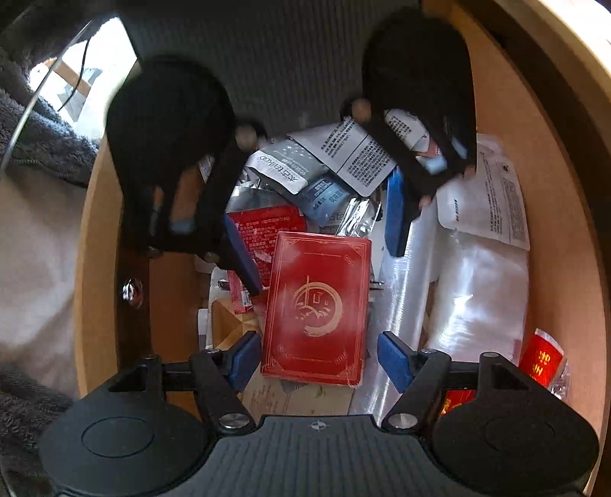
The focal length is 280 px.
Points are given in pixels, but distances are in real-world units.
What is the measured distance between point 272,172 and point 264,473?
9.70 inches

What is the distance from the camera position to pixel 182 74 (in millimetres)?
73

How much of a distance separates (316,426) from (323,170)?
24.2 cm

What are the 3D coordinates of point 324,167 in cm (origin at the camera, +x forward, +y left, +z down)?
(26.2, -0.7, -9.5)

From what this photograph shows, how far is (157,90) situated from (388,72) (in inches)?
3.36

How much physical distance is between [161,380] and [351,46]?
125 millimetres

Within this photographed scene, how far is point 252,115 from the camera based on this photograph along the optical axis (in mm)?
97

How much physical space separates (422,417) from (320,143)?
0.26 meters

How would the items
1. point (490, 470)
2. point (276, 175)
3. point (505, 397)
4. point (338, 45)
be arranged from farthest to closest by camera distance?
point (276, 175) > point (338, 45) > point (505, 397) > point (490, 470)

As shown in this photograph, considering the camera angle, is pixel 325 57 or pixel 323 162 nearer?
pixel 325 57

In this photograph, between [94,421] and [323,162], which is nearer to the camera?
[94,421]

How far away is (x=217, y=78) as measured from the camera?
7.9 centimetres

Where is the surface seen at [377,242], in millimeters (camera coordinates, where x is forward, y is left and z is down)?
(262, -56, -23)

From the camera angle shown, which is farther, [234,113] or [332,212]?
[332,212]

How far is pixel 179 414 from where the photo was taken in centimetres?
5.4

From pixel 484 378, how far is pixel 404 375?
0.122 feet

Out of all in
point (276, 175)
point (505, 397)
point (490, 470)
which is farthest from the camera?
point (276, 175)

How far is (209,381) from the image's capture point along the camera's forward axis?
0.07 m

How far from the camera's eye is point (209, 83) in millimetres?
79

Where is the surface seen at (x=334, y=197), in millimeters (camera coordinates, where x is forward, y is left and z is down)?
(261, -16, -65)

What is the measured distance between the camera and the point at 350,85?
94 mm

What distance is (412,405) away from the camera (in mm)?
62

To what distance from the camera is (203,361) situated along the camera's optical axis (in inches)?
3.36
